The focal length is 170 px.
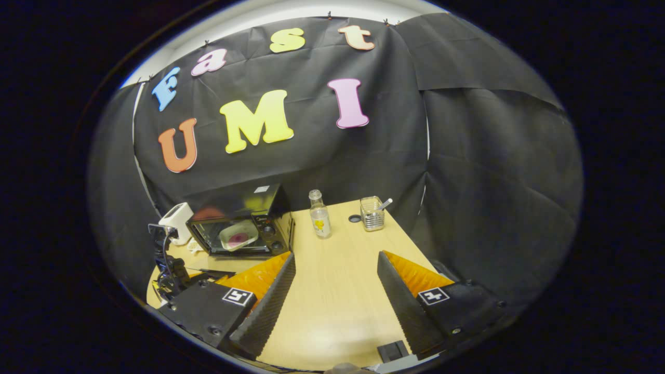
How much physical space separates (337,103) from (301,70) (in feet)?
0.916

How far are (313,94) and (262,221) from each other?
671 millimetres

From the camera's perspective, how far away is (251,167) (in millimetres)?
735

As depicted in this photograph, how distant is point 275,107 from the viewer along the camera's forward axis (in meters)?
0.653

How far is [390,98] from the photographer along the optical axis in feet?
2.343

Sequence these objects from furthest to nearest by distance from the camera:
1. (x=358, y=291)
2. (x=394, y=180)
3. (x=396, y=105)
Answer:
(x=394, y=180) → (x=396, y=105) → (x=358, y=291)

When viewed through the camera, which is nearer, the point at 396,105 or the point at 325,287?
the point at 325,287

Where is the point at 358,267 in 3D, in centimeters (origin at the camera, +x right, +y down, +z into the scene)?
(6.8, 23.9, 40.8)

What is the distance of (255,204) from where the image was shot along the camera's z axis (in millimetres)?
452

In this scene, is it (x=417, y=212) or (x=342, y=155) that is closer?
(x=342, y=155)

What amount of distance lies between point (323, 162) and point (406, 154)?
468 millimetres

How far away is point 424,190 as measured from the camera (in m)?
0.974

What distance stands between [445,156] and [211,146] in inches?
47.87

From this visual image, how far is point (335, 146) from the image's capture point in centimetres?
77.0

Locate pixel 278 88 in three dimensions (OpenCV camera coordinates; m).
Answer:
(-0.264, -0.567, 0.615)

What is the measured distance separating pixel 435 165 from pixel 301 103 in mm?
820

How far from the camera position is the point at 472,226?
592 mm

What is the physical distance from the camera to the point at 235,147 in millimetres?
682

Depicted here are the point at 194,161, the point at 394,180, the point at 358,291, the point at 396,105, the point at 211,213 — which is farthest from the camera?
the point at 394,180

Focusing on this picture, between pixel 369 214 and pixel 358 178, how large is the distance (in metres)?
0.357

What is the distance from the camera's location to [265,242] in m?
0.436

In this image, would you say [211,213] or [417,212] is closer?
[211,213]

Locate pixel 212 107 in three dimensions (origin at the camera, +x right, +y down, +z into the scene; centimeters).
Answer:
(-62.0, -48.9, 55.9)
